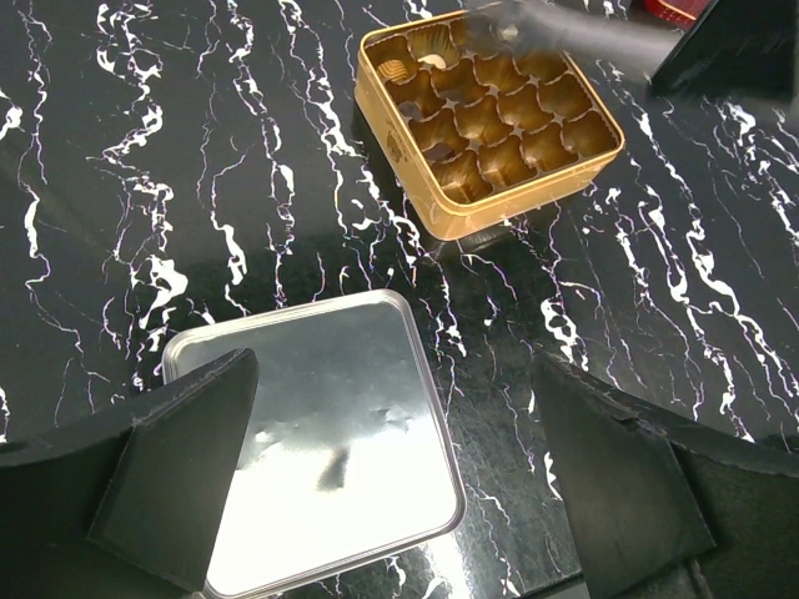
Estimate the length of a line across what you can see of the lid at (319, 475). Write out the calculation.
Physical span ≈ 18.9 cm
Edges: (284, 309), (340, 570)
Span in pixels = √((340 - 284)² + (570 - 309)²) = 267 px
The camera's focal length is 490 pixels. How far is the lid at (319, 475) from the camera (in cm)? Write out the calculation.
Distance = focal length · physical span / span in pixels = 490 · 18.9 / 267 = 34.7 cm
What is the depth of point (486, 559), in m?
0.343
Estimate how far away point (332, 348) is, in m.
0.373
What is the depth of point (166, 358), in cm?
35.0
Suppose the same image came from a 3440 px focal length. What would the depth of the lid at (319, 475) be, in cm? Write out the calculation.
Distance = focal length · physical span / span in pixels = 3440 · 18.9 / 267 = 243.5 cm
